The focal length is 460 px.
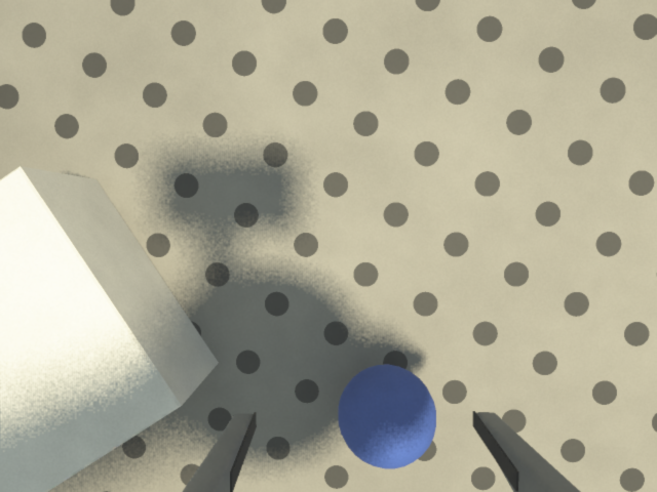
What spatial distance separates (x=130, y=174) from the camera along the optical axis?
0.206 m

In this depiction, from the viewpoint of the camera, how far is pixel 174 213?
0.678ft

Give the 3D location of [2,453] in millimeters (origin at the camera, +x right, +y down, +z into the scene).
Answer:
(-114, 73, 162)

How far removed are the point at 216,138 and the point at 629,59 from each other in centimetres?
18.2

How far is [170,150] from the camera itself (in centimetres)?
20.5

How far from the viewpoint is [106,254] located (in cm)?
17.5

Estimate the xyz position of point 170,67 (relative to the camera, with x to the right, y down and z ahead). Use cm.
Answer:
(-6.9, -7.9, 20.3)

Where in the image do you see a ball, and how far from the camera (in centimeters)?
[387, 416], 17.0 centimeters

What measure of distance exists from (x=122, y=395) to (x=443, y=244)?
0.140 metres

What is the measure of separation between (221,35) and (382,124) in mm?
80

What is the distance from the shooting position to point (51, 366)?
0.523ft

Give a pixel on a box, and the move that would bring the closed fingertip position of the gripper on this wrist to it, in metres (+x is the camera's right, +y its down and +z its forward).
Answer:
(81,331), offset (-0.096, -0.025, 0.014)

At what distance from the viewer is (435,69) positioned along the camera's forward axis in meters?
0.201

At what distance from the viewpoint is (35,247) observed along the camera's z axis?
6.20 inches

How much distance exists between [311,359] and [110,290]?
90mm

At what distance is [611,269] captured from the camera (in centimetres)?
20.3
